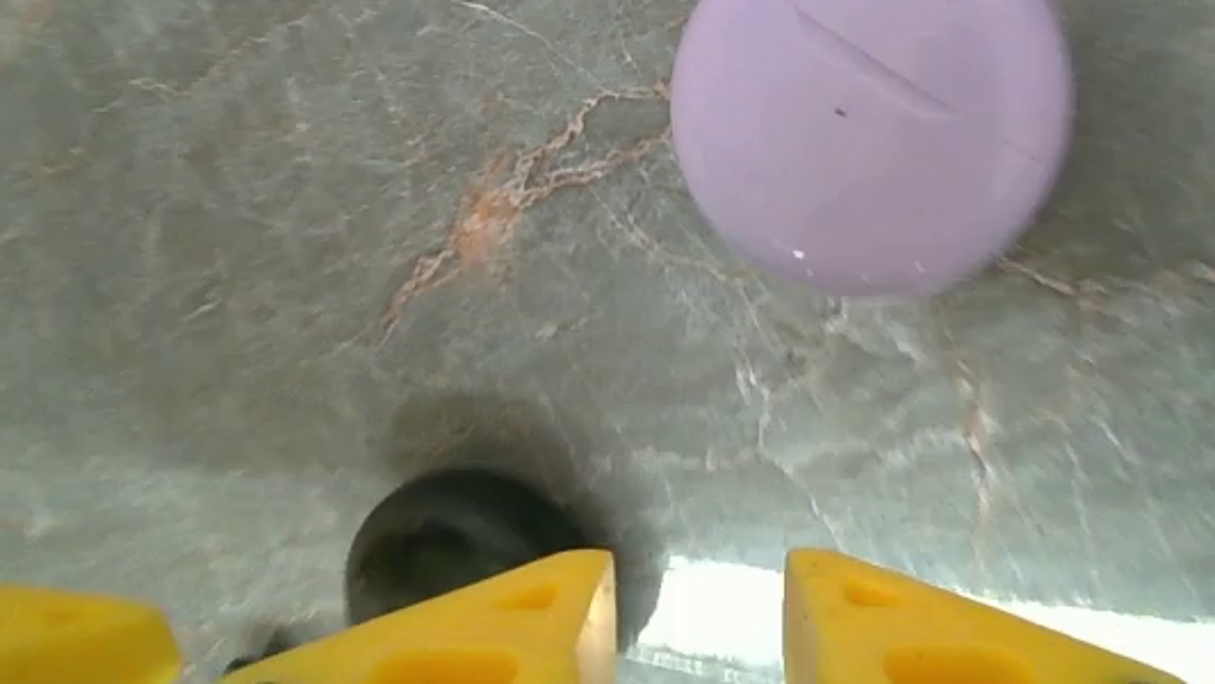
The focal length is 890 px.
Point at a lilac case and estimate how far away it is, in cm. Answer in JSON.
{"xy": [871, 92], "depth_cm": 10.3}
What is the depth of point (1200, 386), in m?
0.115
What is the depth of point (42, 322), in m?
0.200
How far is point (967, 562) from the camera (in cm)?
13.1
